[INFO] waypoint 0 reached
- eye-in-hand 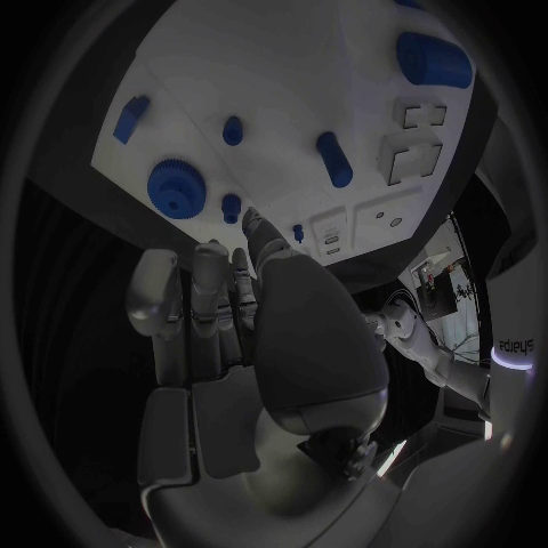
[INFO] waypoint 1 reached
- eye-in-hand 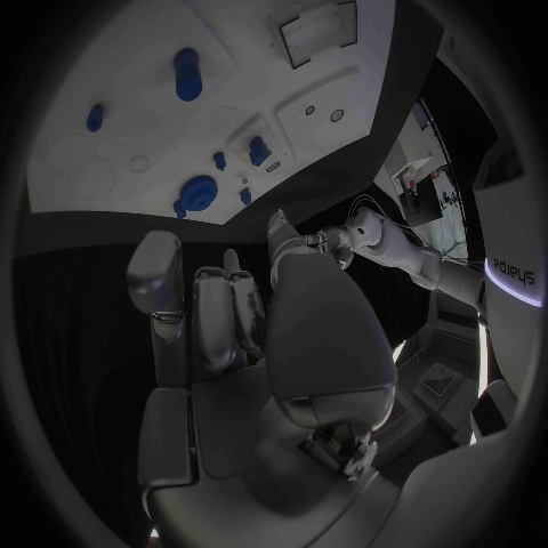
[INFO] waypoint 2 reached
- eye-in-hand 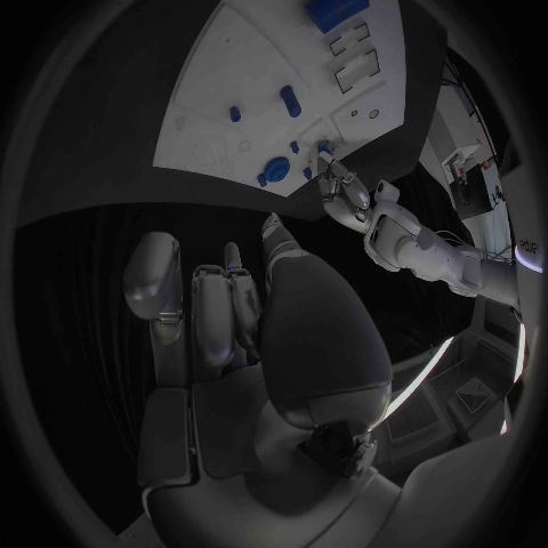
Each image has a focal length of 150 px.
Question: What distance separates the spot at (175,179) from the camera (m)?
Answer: The spot at (175,179) sits about 0.248 m away.

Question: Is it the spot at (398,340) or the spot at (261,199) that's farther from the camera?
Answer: The spot at (398,340).

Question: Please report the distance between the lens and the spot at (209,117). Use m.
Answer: Somewhere near 0.164 m.

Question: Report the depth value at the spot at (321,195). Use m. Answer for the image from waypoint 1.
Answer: It's roughly 0.482 m from the lens.

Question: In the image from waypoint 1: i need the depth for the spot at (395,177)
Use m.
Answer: The spot at (395,177) sits about 1.109 m away.

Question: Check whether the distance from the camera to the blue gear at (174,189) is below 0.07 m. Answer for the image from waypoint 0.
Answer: no

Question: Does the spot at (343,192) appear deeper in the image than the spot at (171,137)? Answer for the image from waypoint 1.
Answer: yes

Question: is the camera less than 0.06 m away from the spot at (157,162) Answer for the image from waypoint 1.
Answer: no

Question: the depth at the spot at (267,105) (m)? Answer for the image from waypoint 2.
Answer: Estimated at 0.163 m.

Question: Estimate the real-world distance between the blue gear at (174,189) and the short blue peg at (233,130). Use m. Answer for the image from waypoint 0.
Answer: Roughly 0.072 m in a straight line.

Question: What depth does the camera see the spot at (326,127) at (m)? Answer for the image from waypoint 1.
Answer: The depth is 0.184 m.

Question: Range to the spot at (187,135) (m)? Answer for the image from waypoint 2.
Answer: 0.174 m or so.

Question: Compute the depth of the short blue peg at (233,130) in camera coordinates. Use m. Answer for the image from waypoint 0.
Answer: That's 0.080 m.

